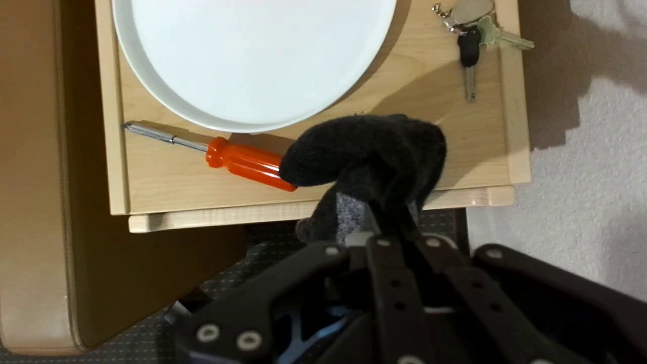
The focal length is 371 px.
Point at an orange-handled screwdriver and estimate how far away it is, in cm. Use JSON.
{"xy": [223, 154], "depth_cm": 32.1}
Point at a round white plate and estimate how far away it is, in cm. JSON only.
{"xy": [252, 58], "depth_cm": 34.1}
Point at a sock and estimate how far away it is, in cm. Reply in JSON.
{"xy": [364, 152], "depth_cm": 15.2}
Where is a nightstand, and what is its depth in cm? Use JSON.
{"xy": [171, 188], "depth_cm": 35.6}
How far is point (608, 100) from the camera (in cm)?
37.8
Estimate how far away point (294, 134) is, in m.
0.342
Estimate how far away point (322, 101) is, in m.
0.323
